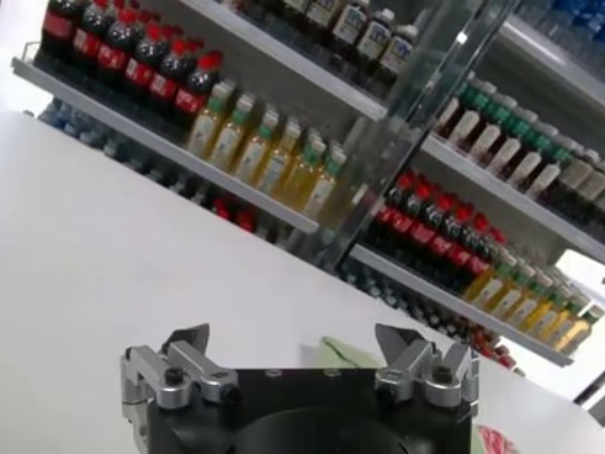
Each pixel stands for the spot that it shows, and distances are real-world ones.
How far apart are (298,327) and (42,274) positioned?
0.932 feet

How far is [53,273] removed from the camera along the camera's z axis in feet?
1.109

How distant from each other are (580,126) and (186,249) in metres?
1.479

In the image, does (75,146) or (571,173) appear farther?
(571,173)

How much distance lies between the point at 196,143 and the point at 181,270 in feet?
2.245

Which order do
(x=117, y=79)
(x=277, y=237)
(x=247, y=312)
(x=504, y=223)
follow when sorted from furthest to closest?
1. (x=504, y=223)
2. (x=277, y=237)
3. (x=117, y=79)
4. (x=247, y=312)

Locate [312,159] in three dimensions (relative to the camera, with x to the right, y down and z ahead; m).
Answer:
(0.025, -0.183, 1.122)

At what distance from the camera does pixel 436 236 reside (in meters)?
1.222

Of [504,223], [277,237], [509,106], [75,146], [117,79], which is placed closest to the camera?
[75,146]

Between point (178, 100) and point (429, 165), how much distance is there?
0.888 m

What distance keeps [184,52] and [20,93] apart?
805 millimetres

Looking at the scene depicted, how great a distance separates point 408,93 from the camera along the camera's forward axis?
104.5cm

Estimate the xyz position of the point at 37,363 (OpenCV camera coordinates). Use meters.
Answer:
(-0.182, 0.093, 0.262)

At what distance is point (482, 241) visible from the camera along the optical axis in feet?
4.066

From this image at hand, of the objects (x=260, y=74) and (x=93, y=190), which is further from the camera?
(x=260, y=74)

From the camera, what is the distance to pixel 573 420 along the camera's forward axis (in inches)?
29.62

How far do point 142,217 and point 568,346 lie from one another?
144.7cm

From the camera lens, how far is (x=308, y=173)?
113.2 cm

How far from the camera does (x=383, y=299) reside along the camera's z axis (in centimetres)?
132.6

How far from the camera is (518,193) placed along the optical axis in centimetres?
116.6

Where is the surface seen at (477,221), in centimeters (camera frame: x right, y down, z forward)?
(51.5, -1.6, 124.5)

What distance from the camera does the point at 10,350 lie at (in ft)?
0.844

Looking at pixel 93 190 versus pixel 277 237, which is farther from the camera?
pixel 277 237
